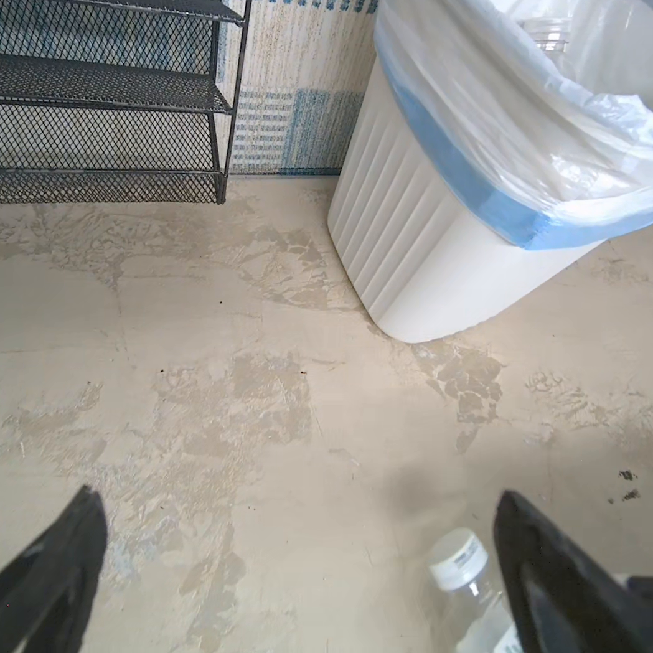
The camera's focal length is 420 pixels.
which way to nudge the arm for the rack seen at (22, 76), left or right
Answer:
left
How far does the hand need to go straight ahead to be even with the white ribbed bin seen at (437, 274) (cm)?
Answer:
24.1 cm
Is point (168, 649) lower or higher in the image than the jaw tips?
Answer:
lower
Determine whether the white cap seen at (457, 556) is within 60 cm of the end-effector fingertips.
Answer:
yes
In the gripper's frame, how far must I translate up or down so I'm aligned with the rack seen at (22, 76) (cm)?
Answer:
6.4 cm up
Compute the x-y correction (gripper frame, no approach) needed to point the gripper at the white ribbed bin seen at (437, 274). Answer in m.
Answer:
0.116 m right and 0.067 m down
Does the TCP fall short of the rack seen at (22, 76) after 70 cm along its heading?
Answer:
no
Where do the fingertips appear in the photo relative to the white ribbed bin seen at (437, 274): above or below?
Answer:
below
